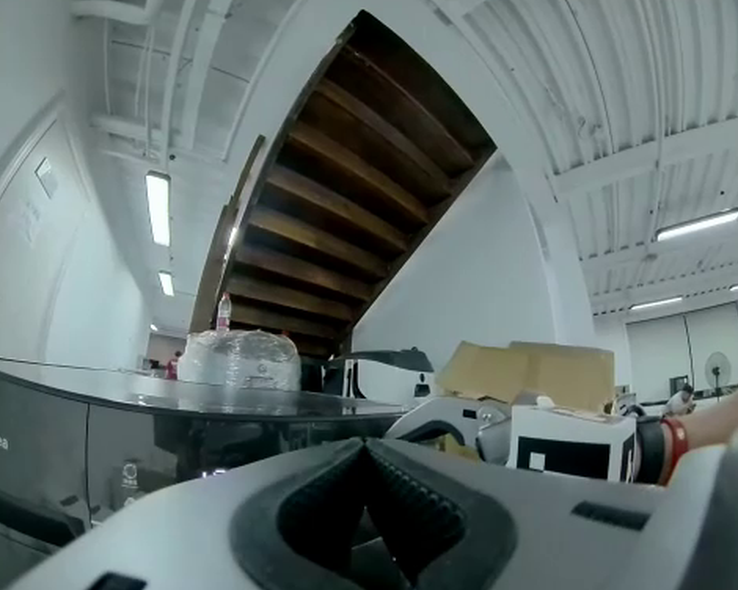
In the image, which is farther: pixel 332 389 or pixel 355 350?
pixel 355 350

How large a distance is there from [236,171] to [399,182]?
123.7 cm

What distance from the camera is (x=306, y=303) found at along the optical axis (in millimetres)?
1951

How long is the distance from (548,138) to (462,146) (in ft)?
2.553

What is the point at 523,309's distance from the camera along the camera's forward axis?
49.81 inches

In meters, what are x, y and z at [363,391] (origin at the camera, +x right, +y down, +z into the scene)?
(-0.028, 0.529, 1.229)

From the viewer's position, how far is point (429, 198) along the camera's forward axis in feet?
5.736

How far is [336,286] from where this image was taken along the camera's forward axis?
191.2 cm

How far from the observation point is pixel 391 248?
74.65 inches

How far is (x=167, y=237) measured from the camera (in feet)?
6.943

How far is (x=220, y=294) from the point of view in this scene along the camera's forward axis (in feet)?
4.918

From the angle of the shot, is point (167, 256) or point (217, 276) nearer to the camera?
point (217, 276)

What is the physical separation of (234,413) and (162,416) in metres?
0.054

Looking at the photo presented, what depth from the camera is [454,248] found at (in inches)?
67.51

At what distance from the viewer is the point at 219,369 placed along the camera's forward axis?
85.3 cm

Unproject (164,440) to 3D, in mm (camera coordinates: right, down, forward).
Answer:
(-144, 98, 114)

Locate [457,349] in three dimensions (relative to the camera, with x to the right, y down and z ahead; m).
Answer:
(0.362, 0.215, 0.915)

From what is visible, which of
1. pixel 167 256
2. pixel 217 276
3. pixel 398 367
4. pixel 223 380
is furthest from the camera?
pixel 167 256

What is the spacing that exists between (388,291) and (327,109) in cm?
142.5

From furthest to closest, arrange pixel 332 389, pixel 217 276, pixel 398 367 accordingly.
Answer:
1. pixel 217 276
2. pixel 332 389
3. pixel 398 367

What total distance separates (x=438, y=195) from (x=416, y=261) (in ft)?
1.770

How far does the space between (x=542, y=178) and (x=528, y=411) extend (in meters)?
2.128
